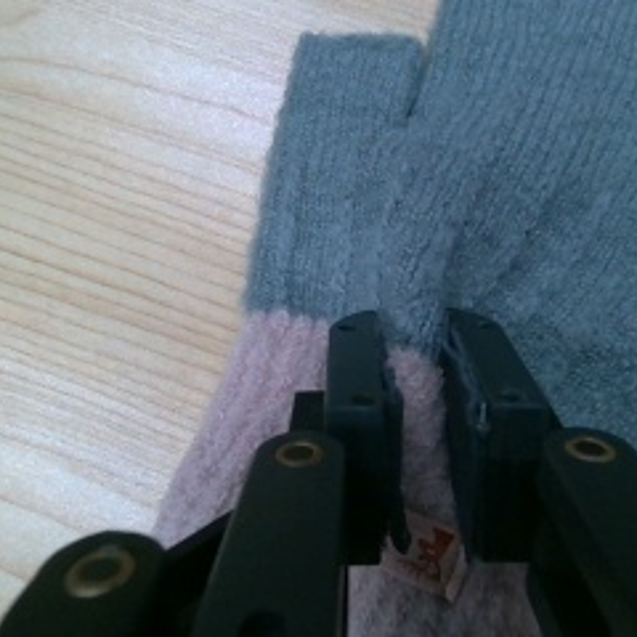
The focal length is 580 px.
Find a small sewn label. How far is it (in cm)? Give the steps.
Position in the image: (428, 566)
Edge pixels: (414, 585), (441, 524)
Size in the image = √((441 - 414)² + (585 - 524)²) = 67 px
Physical size ≈ 1.1 cm
Distance from the camera = focal length × physical size / size in the image = 580 × 1.1 / 67 = 9.5 cm
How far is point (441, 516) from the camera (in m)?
0.094
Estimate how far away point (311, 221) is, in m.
0.109
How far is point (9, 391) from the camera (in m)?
0.130
